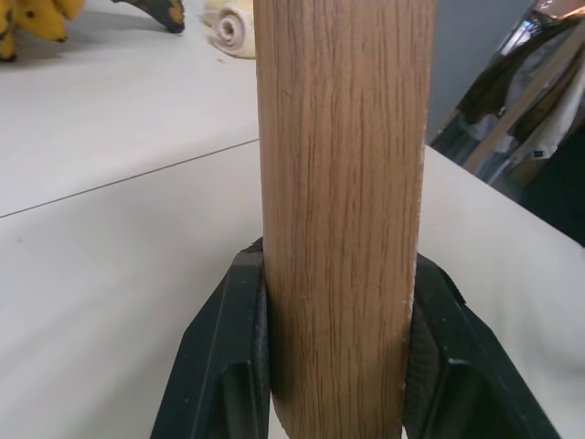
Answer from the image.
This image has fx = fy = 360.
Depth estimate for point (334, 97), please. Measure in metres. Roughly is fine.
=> 0.06 metres
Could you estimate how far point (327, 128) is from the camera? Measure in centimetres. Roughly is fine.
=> 6 centimetres
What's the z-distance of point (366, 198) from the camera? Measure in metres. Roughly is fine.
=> 0.06 metres
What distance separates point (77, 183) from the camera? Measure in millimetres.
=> 233 millimetres
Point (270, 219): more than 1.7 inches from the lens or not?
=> yes
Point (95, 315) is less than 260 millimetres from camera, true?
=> yes
